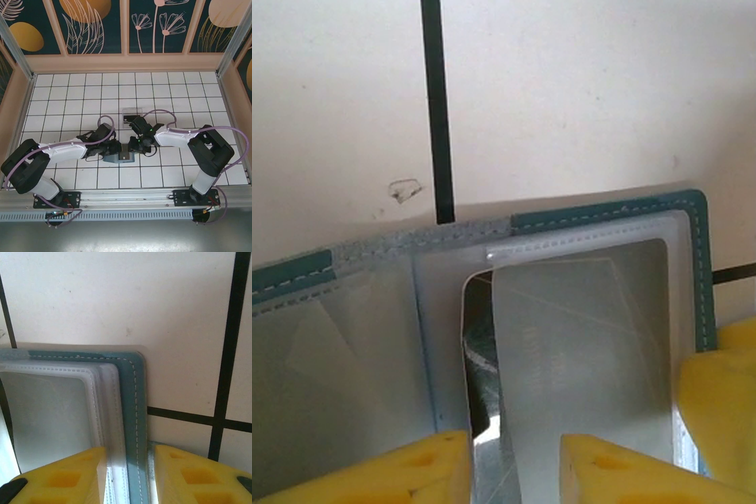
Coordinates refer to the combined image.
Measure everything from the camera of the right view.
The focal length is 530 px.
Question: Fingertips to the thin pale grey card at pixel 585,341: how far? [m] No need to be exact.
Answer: That's about 0.04 meters.

